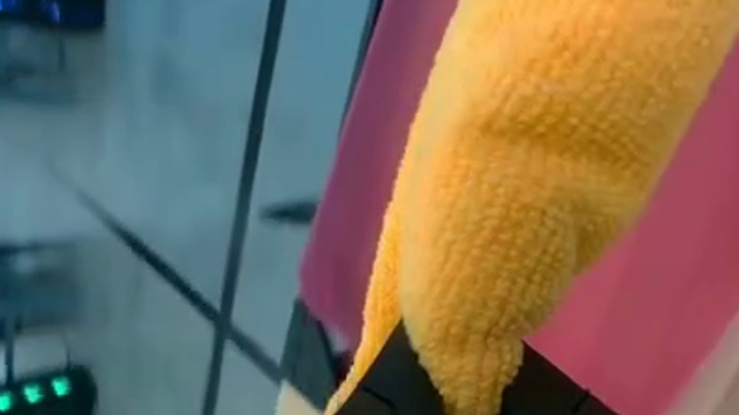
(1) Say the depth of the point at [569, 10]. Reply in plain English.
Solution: Depth: 0.08 m.
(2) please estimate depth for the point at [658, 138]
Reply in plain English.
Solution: I'd say 0.09 m.
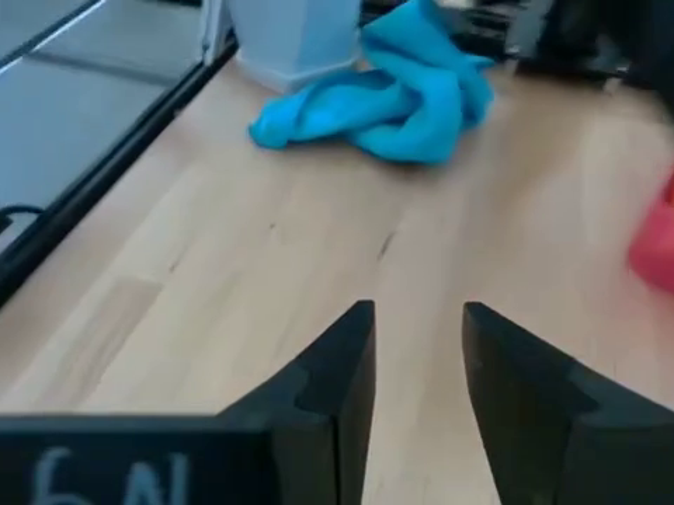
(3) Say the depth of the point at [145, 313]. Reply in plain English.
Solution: Depth: 0.31 m.
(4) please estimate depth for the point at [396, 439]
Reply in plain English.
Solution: I'd say 0.25 m.
